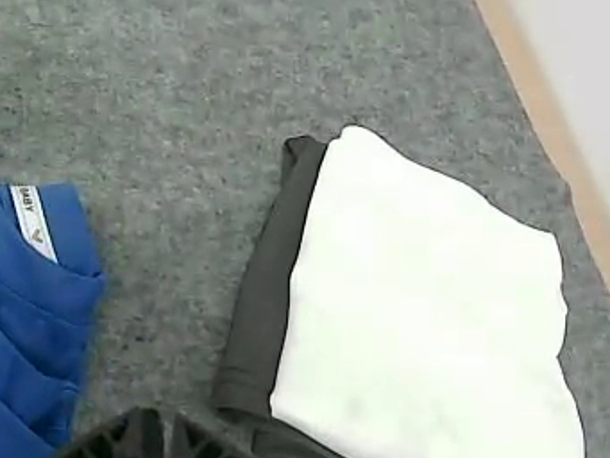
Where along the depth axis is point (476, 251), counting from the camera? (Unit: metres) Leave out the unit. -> 0.420
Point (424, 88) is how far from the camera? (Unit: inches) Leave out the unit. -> 20.8
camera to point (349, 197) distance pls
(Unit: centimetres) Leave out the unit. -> 40.3
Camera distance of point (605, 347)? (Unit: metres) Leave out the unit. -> 0.494
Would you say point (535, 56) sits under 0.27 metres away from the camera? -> no
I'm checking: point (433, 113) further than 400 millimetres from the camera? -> yes
